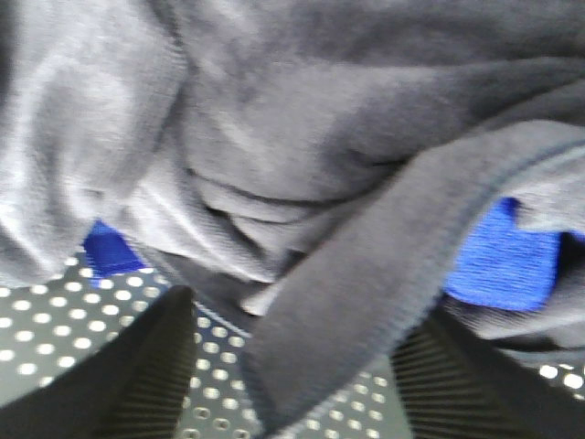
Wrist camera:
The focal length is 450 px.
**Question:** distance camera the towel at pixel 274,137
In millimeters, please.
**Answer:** About 142 millimeters.

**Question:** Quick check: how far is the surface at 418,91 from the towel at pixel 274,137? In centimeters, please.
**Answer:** About 4.5 centimeters.

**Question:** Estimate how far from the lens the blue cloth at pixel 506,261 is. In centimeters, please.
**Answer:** About 16.8 centimeters.

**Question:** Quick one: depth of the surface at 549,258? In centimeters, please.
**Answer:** About 16.4 centimeters.

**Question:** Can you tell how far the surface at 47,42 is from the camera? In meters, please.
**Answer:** About 0.132 meters.

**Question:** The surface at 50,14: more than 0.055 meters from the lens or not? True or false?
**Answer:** True.

